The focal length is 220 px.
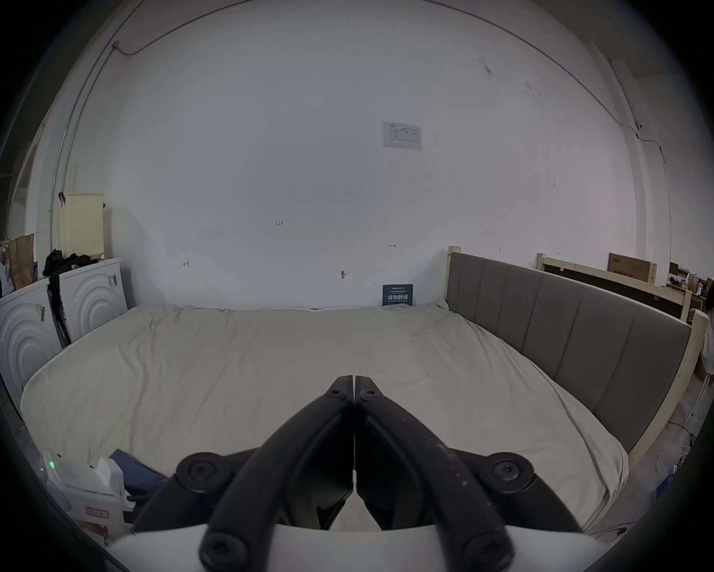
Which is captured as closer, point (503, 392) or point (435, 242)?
point (503, 392)

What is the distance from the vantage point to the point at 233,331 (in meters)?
0.831

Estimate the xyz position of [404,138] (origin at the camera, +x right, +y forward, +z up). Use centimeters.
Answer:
(26.8, 103.7, 82.4)

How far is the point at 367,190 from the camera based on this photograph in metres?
1.093

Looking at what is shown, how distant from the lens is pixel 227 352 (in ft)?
2.184

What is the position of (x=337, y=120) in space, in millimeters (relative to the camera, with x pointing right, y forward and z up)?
(-111, 983, 906)

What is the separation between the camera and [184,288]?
1.114 meters

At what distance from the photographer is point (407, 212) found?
1137 mm

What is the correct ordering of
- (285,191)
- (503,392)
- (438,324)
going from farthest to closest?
(285,191), (438,324), (503,392)

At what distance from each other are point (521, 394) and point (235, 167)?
1556 mm

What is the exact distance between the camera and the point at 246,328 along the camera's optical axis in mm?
871

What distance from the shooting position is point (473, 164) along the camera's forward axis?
1093mm

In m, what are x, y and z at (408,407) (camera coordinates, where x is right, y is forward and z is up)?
(0.120, 0.459, -0.285)

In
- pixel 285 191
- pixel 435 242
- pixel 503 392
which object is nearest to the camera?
pixel 503 392

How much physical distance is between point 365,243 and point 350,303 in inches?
13.37

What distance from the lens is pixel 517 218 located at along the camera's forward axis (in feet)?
3.897

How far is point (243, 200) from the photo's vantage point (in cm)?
104.4

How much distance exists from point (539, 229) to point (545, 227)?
78 mm

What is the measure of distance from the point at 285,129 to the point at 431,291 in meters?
1.251

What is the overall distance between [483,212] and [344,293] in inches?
39.02

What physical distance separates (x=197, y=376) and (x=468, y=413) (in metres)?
0.738

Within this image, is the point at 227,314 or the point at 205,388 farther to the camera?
the point at 227,314

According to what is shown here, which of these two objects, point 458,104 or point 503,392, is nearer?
point 503,392
